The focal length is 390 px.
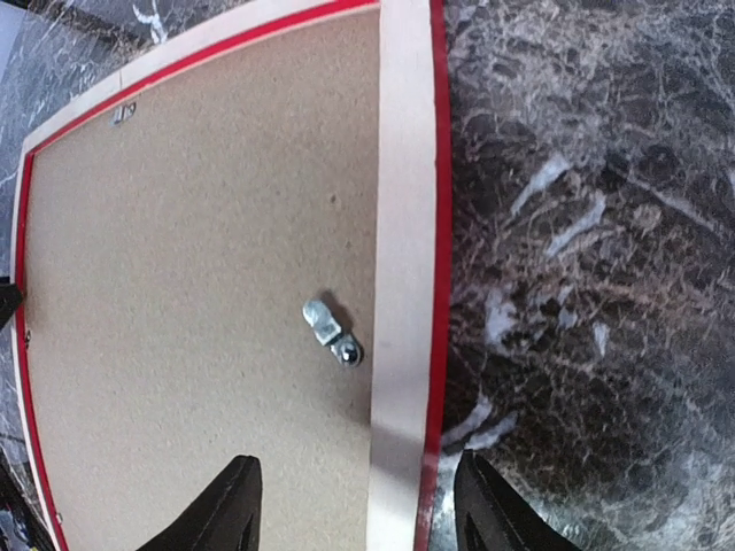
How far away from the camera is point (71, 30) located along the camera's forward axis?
25.2 cm

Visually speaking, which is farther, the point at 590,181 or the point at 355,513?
the point at 355,513

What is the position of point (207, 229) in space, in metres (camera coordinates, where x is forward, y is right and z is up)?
(0.139, -0.056, 0.018)

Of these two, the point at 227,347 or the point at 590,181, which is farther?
the point at 227,347

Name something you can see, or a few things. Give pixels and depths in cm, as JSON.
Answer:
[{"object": "backing board", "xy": [195, 287], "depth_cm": 14.2}]

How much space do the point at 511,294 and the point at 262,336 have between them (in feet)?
0.265

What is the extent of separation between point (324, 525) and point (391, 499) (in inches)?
1.45

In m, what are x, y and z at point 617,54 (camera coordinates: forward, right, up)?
(0.090, 0.080, 0.068)

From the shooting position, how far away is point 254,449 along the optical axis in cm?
13.2

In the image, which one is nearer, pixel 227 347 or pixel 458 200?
pixel 458 200

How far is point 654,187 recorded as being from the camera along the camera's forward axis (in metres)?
0.088

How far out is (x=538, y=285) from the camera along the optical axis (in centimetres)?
10.3

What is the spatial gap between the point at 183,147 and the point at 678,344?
0.189 m

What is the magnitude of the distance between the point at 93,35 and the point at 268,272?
0.923ft

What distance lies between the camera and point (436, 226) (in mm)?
97

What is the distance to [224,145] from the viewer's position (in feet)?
0.447

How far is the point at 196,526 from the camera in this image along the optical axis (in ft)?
0.195

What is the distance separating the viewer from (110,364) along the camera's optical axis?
0.560ft
